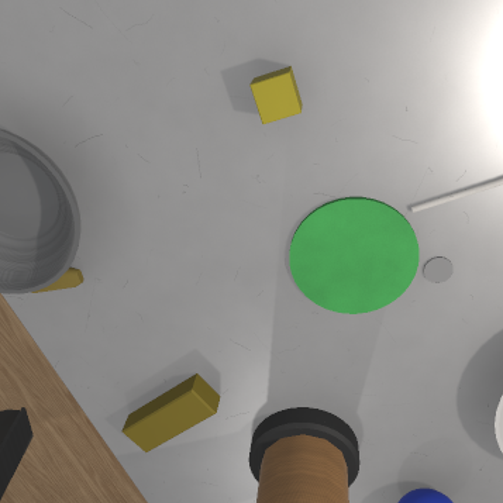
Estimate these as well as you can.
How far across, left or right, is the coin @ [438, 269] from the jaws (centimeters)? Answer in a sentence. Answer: Lining my fingers up with the coin @ [438, 269] takes a sideways move of 10.4 cm to the right.
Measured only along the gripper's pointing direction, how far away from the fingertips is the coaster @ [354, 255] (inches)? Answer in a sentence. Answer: Looking down the gripper's axis, the fingertips are behind the coaster @ [354, 255] by 9.8 in.
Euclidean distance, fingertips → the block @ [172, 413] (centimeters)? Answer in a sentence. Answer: The Euclidean distance from the gripper fingertips to the block @ [172, 413] is 33.9 cm.
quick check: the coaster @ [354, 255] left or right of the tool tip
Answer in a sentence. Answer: In the photo, the coaster @ [354, 255] is found to the right of the gripper.
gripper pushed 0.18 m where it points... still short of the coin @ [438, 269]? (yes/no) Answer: Yes.
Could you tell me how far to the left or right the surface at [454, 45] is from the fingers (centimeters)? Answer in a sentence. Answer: The off-center distance of the surface at [454, 45] from the gripper centerline is 9.4 cm to the right.
